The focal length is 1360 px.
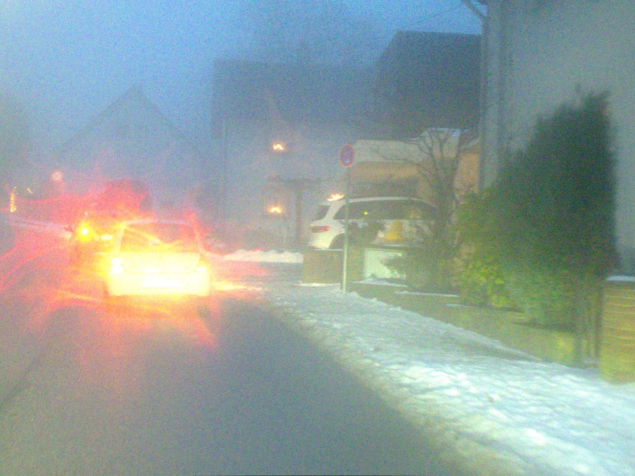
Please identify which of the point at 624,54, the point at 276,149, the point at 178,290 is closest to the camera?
the point at 624,54

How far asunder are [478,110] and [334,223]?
353 inches

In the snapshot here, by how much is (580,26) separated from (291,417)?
11.7 meters

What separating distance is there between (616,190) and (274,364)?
13.6 ft

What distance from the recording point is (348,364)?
45.4ft

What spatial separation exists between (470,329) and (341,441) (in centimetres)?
810

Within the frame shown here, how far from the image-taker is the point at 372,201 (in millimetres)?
25521

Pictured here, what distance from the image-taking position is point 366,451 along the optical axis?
890cm

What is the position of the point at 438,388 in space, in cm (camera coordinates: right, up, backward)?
(103, -127, -1154)

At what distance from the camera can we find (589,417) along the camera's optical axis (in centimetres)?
1025

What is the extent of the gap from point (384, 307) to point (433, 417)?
10.8 meters

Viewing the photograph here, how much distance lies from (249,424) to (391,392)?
225cm

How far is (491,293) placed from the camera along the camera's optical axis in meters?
17.8

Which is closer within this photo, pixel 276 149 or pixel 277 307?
pixel 277 307

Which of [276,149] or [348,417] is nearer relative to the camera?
[348,417]

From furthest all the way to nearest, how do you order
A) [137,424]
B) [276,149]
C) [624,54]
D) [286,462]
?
[276,149] > [624,54] > [137,424] > [286,462]

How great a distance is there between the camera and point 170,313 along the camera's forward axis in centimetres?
1975

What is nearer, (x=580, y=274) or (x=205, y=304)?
(x=580, y=274)

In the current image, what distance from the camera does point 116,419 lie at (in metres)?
10.0

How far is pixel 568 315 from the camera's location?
582 inches

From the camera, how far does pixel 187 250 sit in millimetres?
19765

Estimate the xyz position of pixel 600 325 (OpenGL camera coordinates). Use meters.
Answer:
(2.88, -0.88, -13.86)

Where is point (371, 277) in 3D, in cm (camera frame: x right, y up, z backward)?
(100, -72, -2522)
